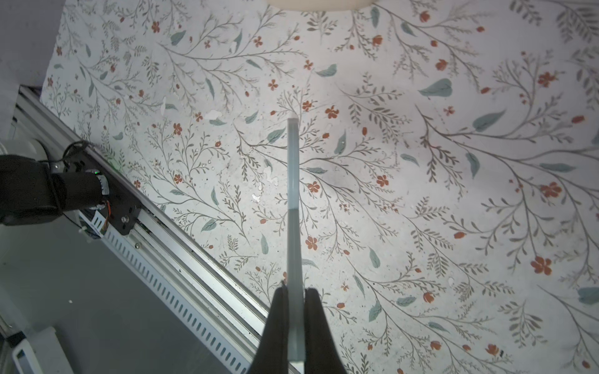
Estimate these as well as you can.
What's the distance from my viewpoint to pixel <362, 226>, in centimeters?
about 27.4 centimeters
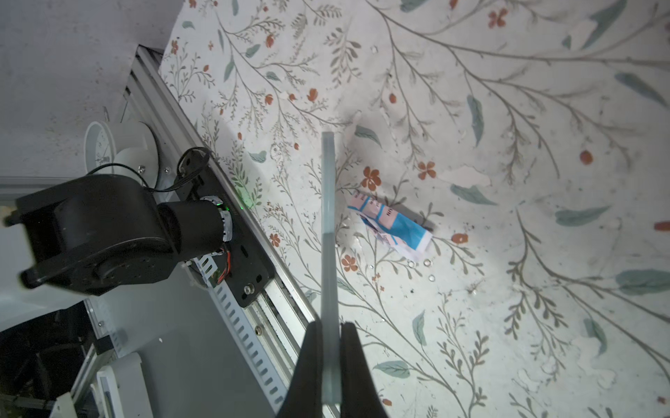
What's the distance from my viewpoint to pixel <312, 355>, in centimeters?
about 7.4 centimeters
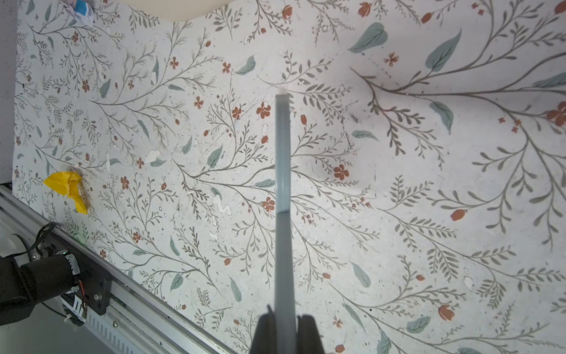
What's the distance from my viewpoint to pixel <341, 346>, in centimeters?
about 27.5 centimeters
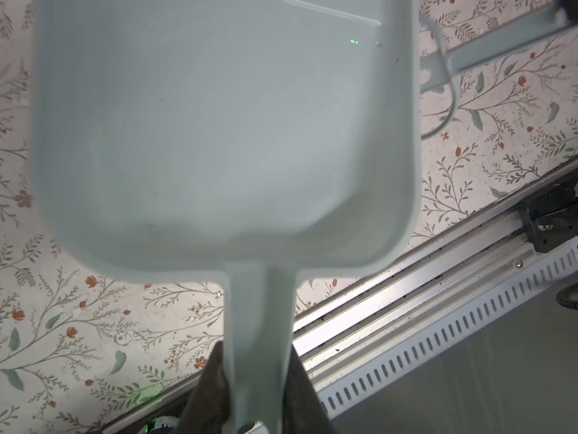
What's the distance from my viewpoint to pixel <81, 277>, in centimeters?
about 23.6 centimeters
